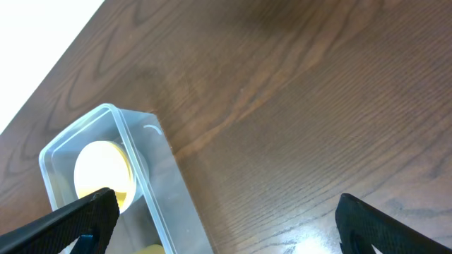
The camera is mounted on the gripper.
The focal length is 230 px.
Operator: What horizontal-and-vertical displacement aligns the gripper with the container at (160, 221) in centimeters? A rough figure will do. Format: JSON Use signs: + is left and down.
Robot: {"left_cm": 8, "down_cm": 15}
Operator: How far forward until the jaws are level with the container at (160, 221) in centimeters? A rough figure will do. Format: JSON
Robot: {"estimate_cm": 13}
